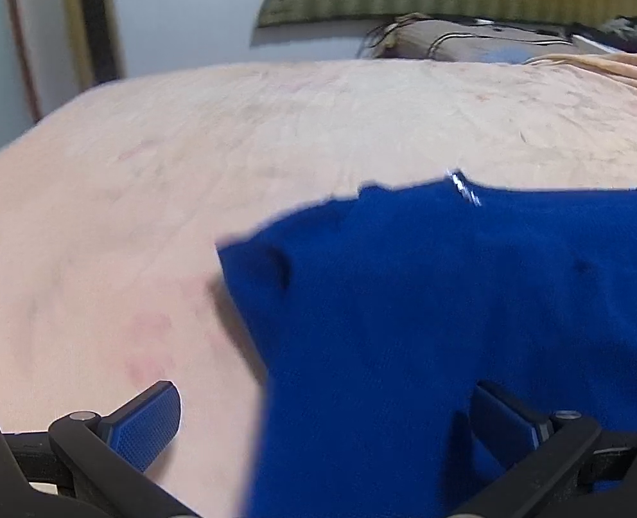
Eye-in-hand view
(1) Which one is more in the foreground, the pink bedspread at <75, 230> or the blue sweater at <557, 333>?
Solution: I'd say the blue sweater.
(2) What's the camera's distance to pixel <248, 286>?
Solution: Depth: 20.0 centimeters.
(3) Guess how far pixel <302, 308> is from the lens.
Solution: Pixel <302, 308> sits about 18.2 centimeters away.
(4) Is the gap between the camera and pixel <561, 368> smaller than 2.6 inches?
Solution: No
